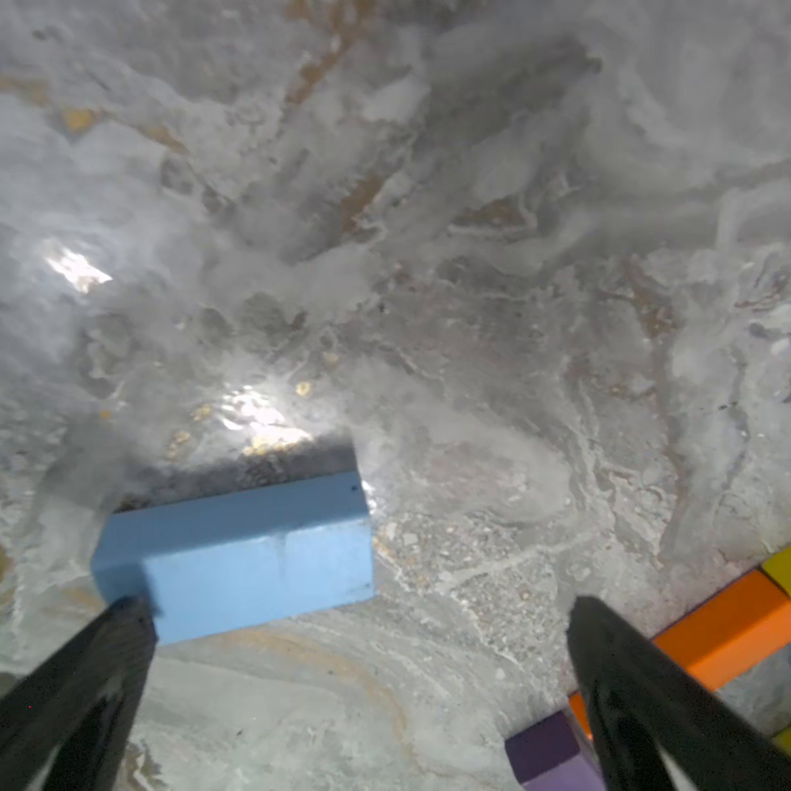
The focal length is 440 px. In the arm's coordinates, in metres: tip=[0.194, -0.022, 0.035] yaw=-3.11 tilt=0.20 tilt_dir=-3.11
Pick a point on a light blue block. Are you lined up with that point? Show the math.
Light blue block: pixel (244, 558)
Going straight down, the gripper lands at: (347, 566)
Offset right in the picture ~ -0.024 m
Offset up in the picture ~ 0.008 m
Picture right, in the arm's axes = (cos(yaw), sin(yaw)) = (cos(-3.11), sin(-3.11)) = (-1.000, -0.032)
Picture up, in the arm's axes = (-sin(yaw), cos(yaw)) = (0.032, -1.000)
Move = offset right * picture right + offset up * picture up = -0.024 * (-1.000, -0.032) + 0.008 * (0.032, -1.000) = (0.024, -0.007) m
New position = tip + move = (0.194, -0.022) + (0.024, -0.007) = (0.218, -0.029) m
Distance to move = sqrt(0.024**2 + (-0.007)**2) = 0.025 m
Lined up (within 0.02 m)? 0.025 >= 0.02, so no
